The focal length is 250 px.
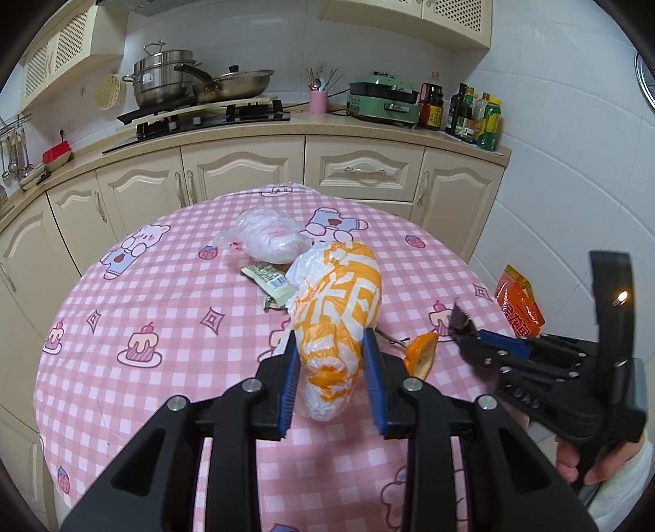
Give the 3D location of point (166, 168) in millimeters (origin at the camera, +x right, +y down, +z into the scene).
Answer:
(-543, -350, 656)

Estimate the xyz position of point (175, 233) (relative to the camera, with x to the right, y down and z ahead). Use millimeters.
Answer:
(-229, -60, 323)

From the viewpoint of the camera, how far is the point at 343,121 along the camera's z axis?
2.490 feet

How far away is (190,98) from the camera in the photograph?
2.343ft

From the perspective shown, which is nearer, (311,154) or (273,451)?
(273,451)

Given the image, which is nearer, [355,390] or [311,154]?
[355,390]

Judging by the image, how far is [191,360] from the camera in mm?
182

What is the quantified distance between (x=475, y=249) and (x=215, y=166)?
116.1 centimetres

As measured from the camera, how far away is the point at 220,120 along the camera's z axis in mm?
739

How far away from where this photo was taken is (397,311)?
9.48 inches

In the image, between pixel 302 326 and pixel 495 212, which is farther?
pixel 495 212

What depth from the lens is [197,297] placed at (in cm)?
23.5

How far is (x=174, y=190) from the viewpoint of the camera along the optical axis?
71.2cm

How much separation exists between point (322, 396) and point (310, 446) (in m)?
0.071

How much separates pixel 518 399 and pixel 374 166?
0.797 metres

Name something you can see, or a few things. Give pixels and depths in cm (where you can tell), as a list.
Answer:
- pink checked table [163, 302]: 22.4 cm
- clear plastic bag [269, 241]
- orange-and-white plastic bag [338, 311]: 12.3 cm

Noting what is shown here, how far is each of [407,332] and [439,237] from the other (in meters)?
0.915

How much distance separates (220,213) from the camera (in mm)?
370
